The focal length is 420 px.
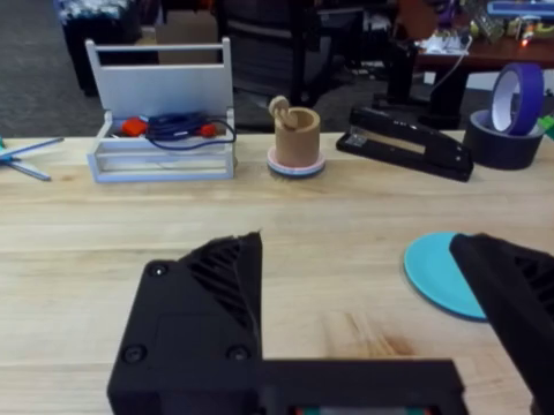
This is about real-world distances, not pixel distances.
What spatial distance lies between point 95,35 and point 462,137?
9.671 feet

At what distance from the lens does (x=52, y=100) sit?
3.083 m

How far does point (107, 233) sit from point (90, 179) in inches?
5.07

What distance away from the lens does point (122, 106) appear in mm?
593

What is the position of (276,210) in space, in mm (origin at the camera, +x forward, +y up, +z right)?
(500, -4, -1)

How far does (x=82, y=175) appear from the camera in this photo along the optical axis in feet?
1.836

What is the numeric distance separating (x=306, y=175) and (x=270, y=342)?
26.2 cm

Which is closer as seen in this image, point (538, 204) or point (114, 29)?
point (538, 204)

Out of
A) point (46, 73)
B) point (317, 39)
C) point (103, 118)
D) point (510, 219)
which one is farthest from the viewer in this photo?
point (46, 73)

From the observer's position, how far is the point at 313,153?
0.552m

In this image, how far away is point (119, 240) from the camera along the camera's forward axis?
450 mm

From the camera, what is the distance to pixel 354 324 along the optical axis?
1.196 ft

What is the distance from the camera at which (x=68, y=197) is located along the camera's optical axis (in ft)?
1.690

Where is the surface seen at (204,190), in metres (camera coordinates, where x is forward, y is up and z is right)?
(0.531, 0.021, -0.092)

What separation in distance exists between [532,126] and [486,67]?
3.117 feet

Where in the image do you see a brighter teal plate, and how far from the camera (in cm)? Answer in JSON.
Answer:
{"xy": [440, 273], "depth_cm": 41.0}

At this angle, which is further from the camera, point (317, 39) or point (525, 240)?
point (317, 39)

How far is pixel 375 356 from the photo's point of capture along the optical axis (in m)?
0.339
